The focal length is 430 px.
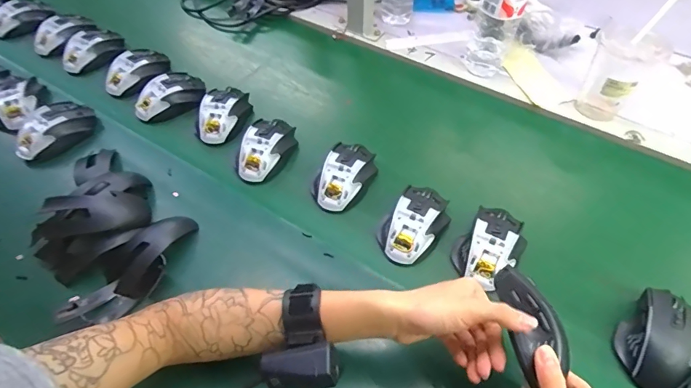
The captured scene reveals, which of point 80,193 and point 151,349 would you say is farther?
point 80,193

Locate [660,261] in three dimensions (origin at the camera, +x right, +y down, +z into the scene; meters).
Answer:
(0.398, 0.085, 0.542)

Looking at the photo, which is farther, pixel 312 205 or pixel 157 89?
pixel 157 89

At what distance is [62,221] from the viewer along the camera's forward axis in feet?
1.690

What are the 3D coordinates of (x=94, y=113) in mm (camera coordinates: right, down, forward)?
(-401, -129, 686)

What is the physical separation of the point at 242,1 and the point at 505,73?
543 mm

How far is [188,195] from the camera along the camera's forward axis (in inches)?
23.93

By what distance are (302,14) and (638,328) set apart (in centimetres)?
78.6

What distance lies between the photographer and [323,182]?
1.930ft

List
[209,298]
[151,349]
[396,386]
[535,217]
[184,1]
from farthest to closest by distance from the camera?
[184,1], [535,217], [396,386], [209,298], [151,349]

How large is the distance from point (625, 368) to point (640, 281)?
0.404 ft

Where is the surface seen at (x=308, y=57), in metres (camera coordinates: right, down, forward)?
(-0.074, -0.269, 0.842)

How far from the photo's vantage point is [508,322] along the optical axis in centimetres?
35.4

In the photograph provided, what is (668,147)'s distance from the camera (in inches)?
25.59

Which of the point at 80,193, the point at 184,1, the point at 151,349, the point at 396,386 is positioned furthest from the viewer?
the point at 184,1

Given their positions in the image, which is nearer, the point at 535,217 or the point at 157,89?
the point at 535,217

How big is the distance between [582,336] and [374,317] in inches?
10.35

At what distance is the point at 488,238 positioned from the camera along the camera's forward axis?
1.701 feet

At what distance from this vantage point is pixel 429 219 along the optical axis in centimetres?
53.7

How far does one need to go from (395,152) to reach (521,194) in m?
0.196

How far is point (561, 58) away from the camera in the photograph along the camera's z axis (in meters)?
0.785

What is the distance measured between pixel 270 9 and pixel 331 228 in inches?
21.07

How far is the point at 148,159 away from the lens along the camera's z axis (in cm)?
65.6
